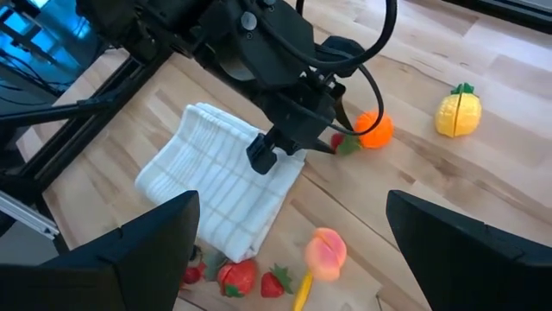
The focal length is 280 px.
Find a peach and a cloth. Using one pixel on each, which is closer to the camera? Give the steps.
Peach: at (326, 247), depth ≈ 33.3 cm
Cloth: at (200, 163), depth ≈ 45.0 cm
Compare the depths: 33.3 < 45.0
Closer: peach
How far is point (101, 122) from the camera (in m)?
0.57
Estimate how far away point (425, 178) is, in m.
0.36
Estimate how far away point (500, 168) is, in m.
0.34
